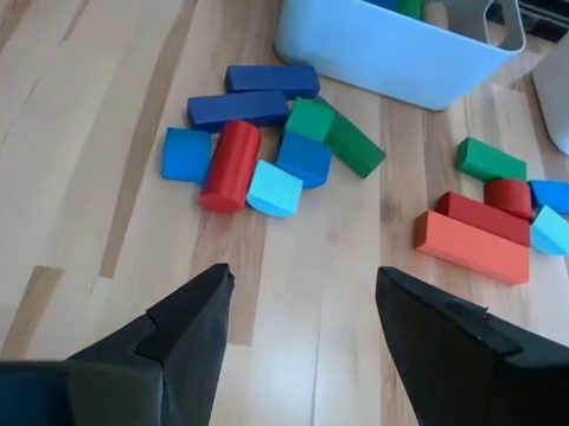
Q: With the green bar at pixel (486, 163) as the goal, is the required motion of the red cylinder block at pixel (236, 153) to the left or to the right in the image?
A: Right.
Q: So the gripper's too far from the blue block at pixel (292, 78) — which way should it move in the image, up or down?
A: Up.
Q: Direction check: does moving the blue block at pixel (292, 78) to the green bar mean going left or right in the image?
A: Right.
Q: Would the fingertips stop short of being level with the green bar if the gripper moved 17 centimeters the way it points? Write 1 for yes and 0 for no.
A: 1
